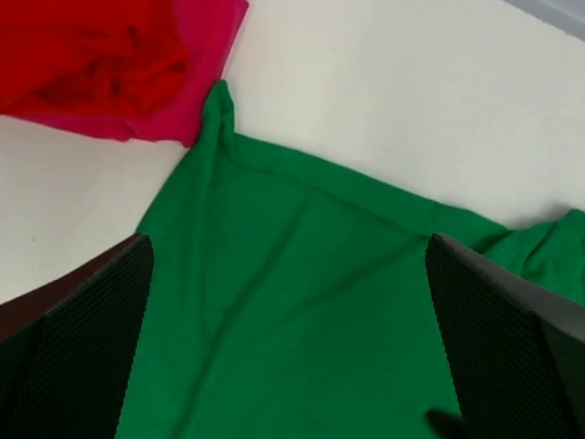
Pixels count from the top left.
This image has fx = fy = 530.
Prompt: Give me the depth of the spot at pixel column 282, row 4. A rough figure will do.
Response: I'd say 0.52 m.

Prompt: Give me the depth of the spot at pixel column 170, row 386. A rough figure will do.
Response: I'd say 0.47 m.

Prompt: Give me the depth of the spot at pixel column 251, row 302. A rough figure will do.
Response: I'd say 0.49 m.

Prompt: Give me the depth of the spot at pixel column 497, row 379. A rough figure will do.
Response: I'd say 0.11 m.

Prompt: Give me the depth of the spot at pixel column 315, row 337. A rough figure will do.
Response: I'd say 0.50 m.

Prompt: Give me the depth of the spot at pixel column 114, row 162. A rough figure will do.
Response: I'd say 0.47 m.

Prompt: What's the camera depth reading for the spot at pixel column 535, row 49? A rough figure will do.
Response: 0.60 m or so.

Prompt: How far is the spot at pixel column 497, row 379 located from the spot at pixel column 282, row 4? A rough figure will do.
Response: approx 0.48 m

